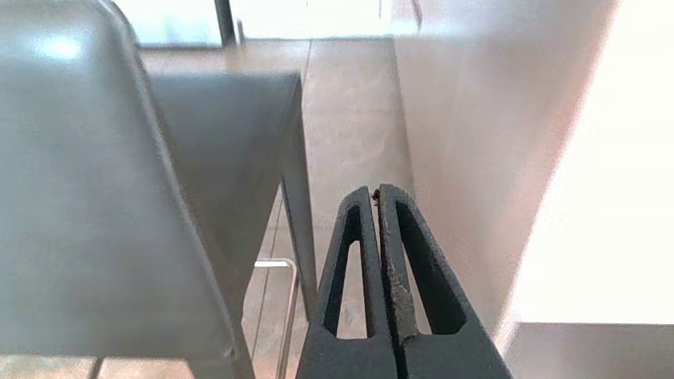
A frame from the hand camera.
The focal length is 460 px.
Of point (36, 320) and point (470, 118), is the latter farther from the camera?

Yes.

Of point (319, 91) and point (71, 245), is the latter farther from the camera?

No.

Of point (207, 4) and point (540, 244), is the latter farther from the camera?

No.

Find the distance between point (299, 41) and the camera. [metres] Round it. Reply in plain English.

The camera sees point (299, 41) at a depth of 2.14 m.

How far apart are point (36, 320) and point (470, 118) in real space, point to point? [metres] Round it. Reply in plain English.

Straight-line distance, point (36, 320) to point (470, 118): 0.53 m.

